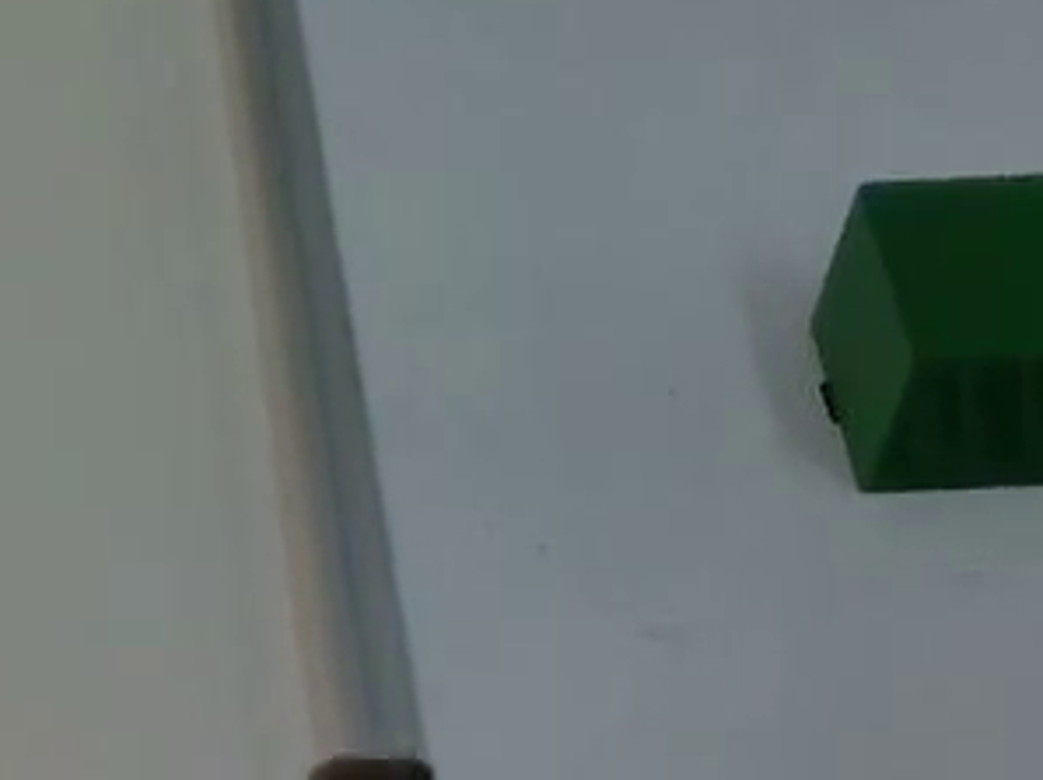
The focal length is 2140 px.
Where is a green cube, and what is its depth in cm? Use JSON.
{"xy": [978, 334], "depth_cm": 44.3}
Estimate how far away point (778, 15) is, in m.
0.59
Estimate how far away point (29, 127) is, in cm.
55.7
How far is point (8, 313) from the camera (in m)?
0.52
